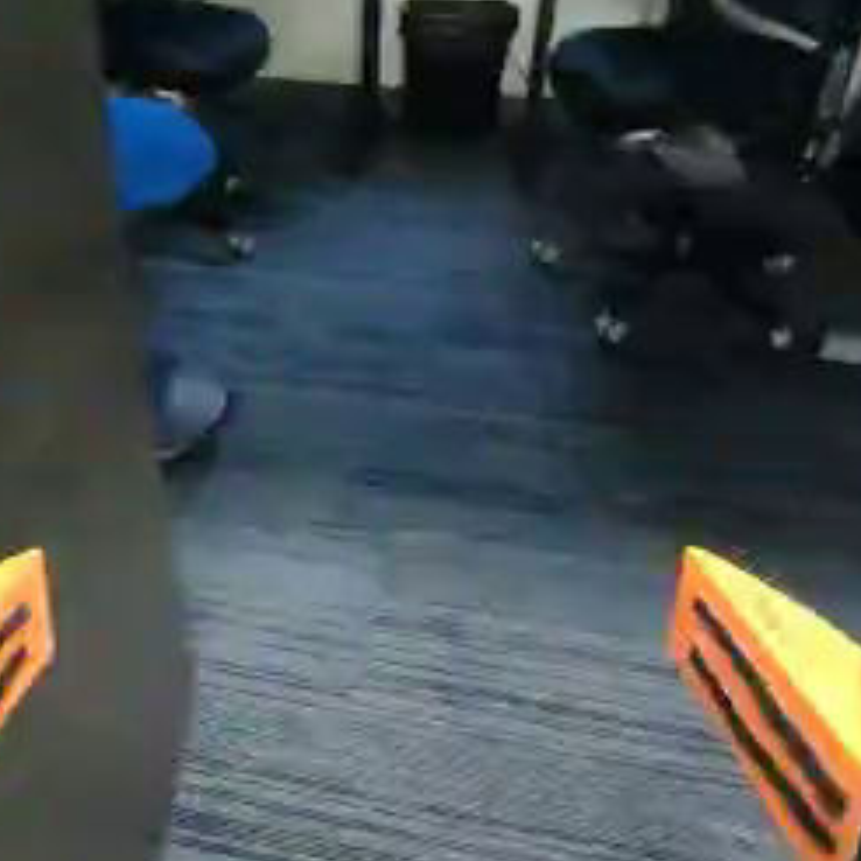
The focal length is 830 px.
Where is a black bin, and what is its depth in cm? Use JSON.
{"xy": [456, 36], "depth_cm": 257.4}
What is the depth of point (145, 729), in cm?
86.7
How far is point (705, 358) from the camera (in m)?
1.776
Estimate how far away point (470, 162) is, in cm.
264.4
